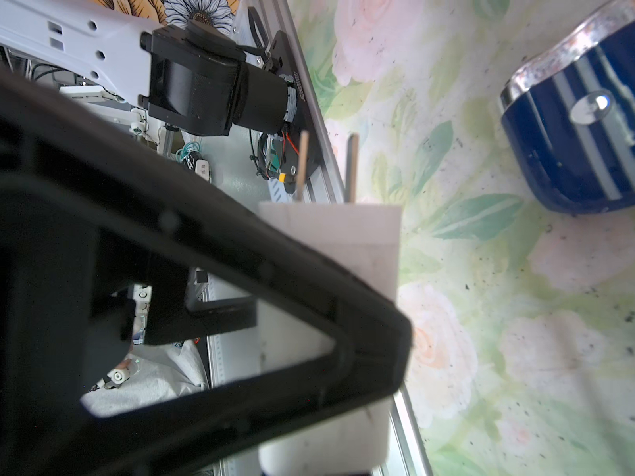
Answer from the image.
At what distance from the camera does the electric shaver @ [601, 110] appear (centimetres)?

9.9 centimetres

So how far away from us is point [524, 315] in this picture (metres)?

0.142 metres

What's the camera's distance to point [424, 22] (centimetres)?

19.7 centimetres

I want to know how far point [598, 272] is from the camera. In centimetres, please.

12.0 centimetres

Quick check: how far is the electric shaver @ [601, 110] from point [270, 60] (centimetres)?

35.7 centimetres

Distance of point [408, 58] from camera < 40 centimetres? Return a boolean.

true

